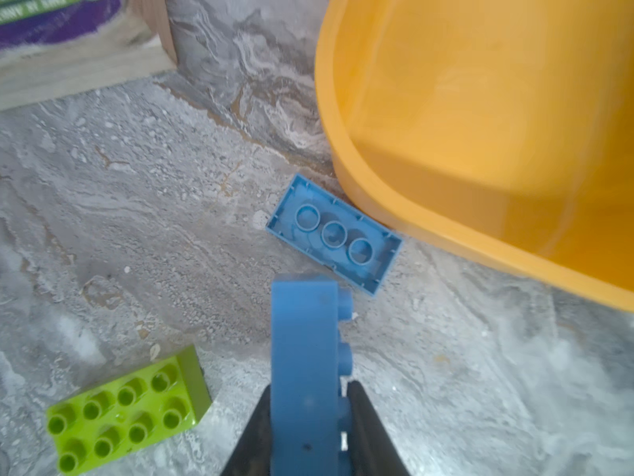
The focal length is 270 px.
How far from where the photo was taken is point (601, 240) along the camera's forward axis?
5.04 inches

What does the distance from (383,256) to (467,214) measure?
0.176 ft

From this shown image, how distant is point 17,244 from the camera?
0.14 m

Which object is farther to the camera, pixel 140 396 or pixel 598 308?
pixel 598 308

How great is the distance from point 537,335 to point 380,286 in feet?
0.29

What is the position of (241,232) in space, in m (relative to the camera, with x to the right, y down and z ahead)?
(-0.042, -0.002, 0.147)

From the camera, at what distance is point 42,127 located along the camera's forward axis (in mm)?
148

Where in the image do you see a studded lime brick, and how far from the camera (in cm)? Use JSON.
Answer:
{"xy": [124, 412], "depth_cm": 11.9}

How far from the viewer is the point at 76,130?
0.15m

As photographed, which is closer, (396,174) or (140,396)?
(140,396)

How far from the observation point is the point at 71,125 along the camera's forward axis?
14.9 centimetres

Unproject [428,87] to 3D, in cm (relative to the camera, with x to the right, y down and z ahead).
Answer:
(6.3, -8.0, 15.5)

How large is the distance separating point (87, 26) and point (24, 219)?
10.0 centimetres

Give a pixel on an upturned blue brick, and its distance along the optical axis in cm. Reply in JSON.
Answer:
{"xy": [333, 233], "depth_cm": 14.0}

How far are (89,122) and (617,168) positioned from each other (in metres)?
0.28

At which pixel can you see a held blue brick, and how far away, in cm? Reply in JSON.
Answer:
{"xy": [304, 362], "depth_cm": 7.3}

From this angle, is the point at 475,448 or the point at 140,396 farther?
the point at 475,448

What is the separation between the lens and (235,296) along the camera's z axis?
14.4cm

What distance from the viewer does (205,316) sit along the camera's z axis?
142 mm

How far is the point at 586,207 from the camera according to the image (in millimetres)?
143
